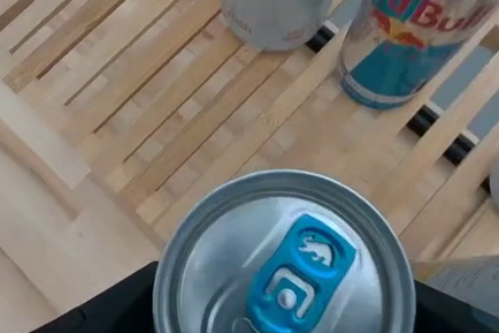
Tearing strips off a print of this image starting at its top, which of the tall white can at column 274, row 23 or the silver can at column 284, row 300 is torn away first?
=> the tall white can
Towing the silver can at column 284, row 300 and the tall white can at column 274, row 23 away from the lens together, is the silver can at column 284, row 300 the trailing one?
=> yes
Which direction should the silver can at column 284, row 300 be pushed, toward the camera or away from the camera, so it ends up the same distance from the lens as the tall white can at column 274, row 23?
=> away from the camera
